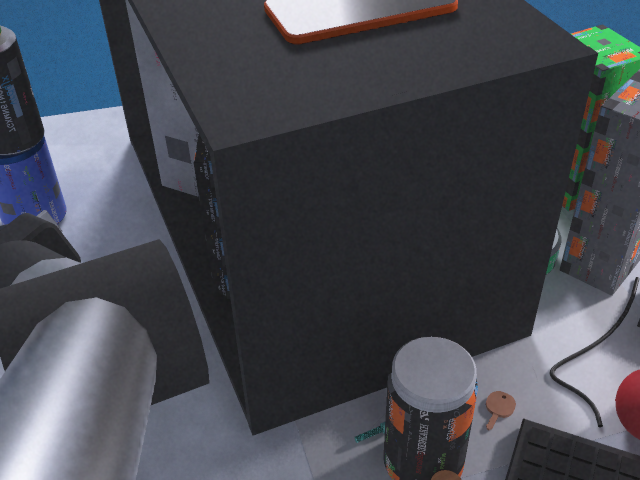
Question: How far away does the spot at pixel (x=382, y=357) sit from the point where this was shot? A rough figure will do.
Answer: 28 in

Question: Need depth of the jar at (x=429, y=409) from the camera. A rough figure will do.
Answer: 23 in

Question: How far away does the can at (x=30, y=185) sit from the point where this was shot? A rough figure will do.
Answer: 34 in

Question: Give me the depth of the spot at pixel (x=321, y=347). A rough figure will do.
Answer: 27 in

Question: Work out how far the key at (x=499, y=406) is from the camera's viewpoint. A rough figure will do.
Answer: 29 in

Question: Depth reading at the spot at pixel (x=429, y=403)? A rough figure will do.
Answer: 23 in

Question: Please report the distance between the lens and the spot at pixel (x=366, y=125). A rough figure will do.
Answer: 21 in

